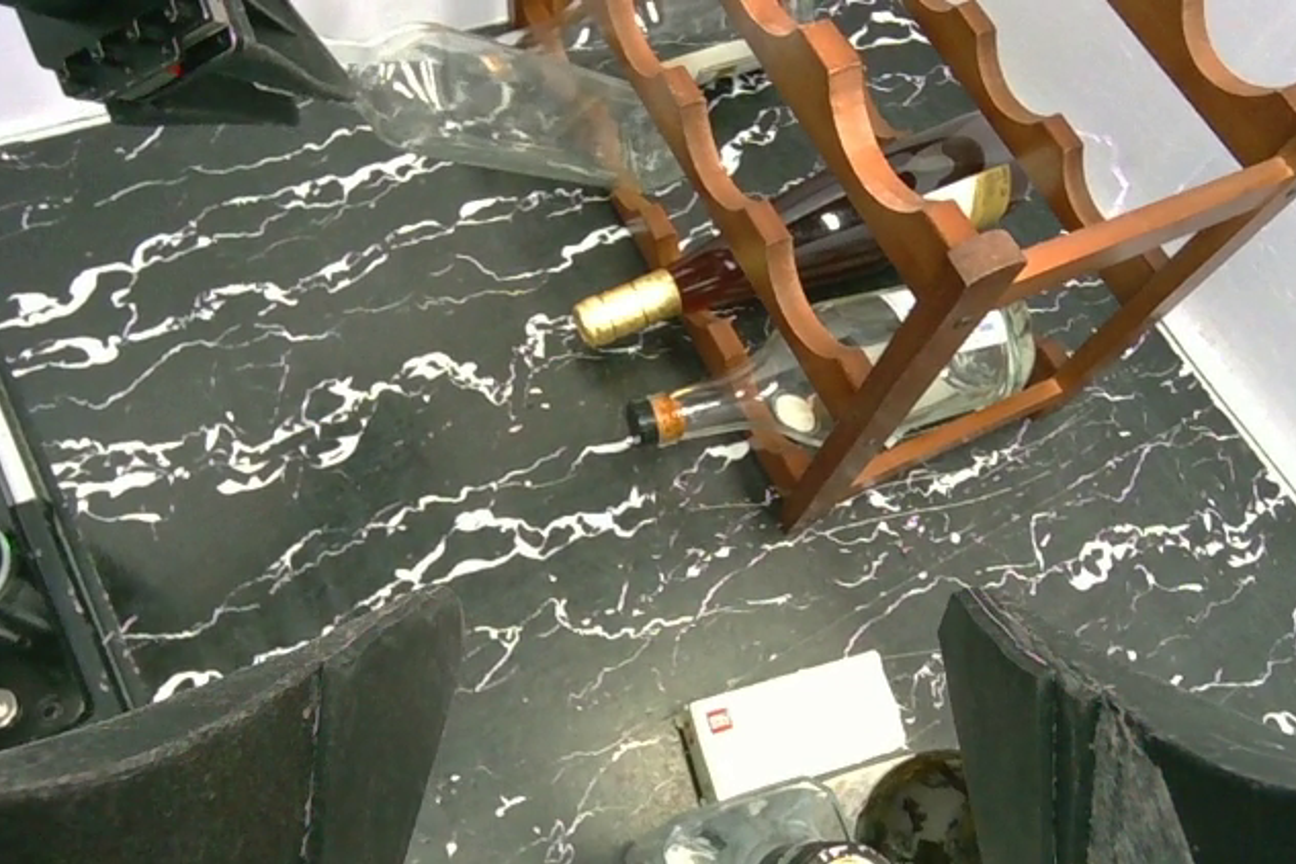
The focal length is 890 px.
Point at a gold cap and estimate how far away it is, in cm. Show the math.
Location: (619, 312)
Edge pixels: (579, 329), (677, 289)
Apparent size = sqrt((677 - 579)^2 + (329 - 289)^2) = 106 px
True size ≈ 6.6 cm
Depth = focal length * true size / apparent size = 890 * 6.6 / 106 = 55.4 cm
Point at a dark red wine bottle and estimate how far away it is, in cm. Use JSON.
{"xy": [951, 162], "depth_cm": 58.1}
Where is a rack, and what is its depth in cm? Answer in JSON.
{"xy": [963, 267], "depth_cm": 31.5}
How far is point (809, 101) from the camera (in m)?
0.363
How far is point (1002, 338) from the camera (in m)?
0.542
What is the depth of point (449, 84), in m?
0.437
